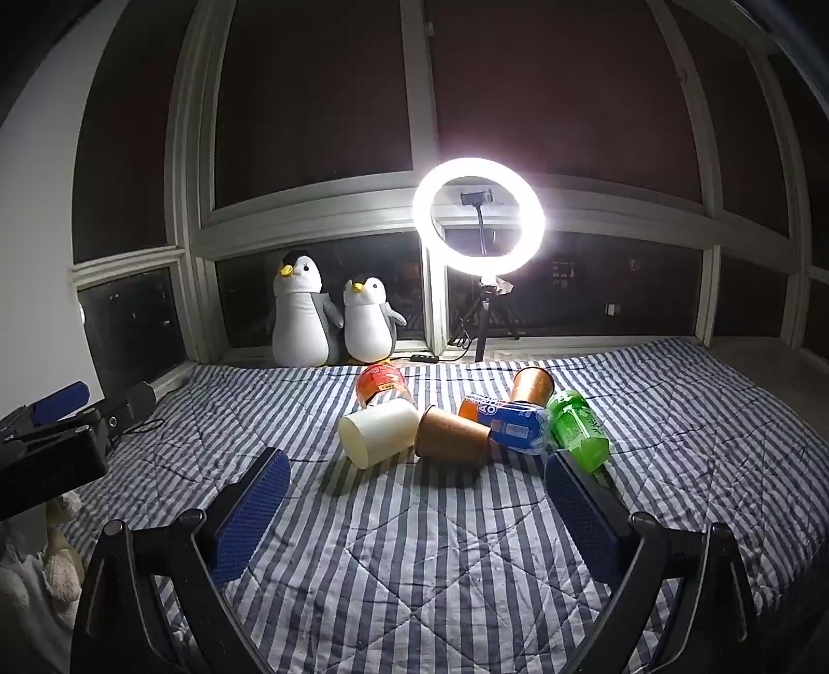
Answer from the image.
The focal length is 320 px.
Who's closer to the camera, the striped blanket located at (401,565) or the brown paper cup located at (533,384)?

the striped blanket

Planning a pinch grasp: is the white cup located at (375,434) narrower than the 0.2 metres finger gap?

yes

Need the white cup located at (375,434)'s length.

0.114 metres

